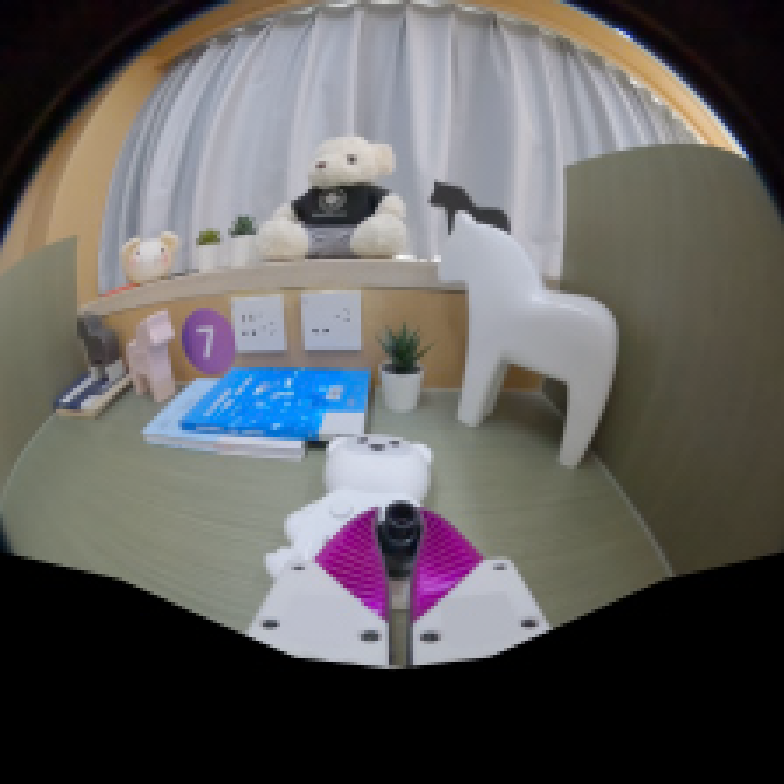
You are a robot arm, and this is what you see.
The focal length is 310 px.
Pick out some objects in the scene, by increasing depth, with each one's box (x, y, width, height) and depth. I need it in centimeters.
- white teddy bear: [266, 434, 164, 144], 22.1 cm
- white bear figurine: [322, 434, 108, 66], 22.5 cm
- white horse statue: [438, 214, 182, 255], 26.1 cm
- blue book: [144, 378, 160, 80], 31.8 cm
- blue book: [182, 368, 189, 73], 36.5 cm
- pink horse figurine: [126, 312, 49, 90], 37.3 cm
- green potted plant: [378, 322, 52, 91], 38.8 cm
- white wall socket: [301, 290, 59, 60], 42.1 cm
- small plush toy: [256, 136, 150, 126], 42.4 cm
- white wall socket: [231, 294, 56, 60], 42.4 cm
- purple round sign: [182, 308, 52, 66], 43.8 cm
- green potted plant: [228, 214, 31, 56], 45.1 cm
- green potted plant: [196, 228, 24, 45], 48.9 cm

